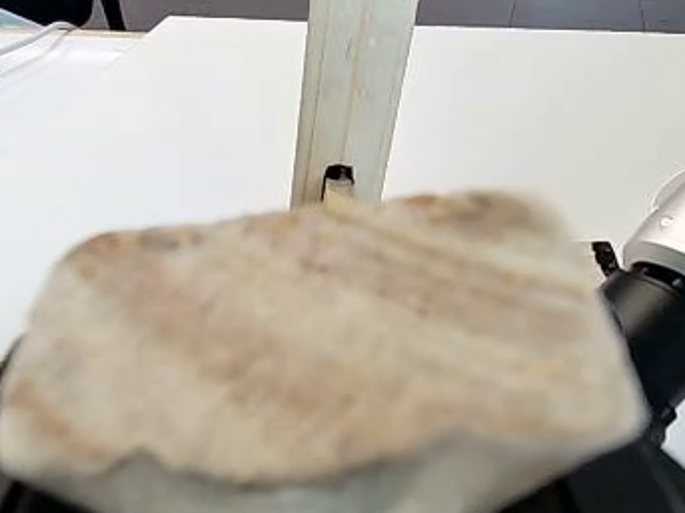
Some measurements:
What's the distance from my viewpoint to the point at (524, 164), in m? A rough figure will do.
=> 0.48 metres
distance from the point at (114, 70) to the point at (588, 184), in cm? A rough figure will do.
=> 48 centimetres
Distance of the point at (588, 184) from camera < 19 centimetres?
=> nope
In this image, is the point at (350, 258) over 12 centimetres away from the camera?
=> nope
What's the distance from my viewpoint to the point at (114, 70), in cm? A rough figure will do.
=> 63 centimetres
